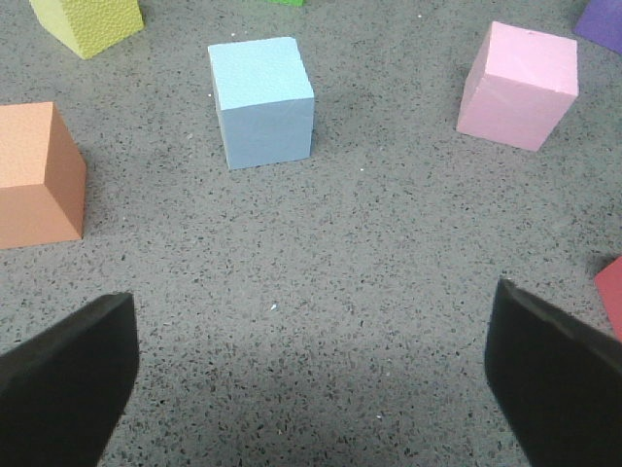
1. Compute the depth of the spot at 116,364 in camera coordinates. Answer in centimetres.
about 8.8 centimetres
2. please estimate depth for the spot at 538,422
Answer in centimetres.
about 8.2 centimetres
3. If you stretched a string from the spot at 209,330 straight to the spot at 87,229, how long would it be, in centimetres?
about 10.6 centimetres
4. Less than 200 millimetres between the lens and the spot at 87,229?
no
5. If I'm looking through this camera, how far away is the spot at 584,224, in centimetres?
about 33.4 centimetres
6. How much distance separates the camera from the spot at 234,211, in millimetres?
about 321 millimetres
